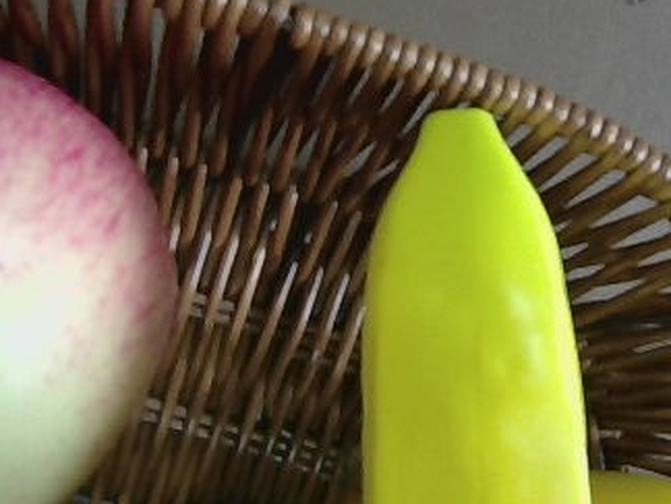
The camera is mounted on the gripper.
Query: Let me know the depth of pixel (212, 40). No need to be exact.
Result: ~16 cm
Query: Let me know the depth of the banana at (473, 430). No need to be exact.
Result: ~13 cm
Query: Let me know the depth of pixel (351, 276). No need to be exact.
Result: ~21 cm
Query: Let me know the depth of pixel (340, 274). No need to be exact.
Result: ~21 cm
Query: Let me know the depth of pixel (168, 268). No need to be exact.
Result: ~16 cm
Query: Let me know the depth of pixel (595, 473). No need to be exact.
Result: ~19 cm
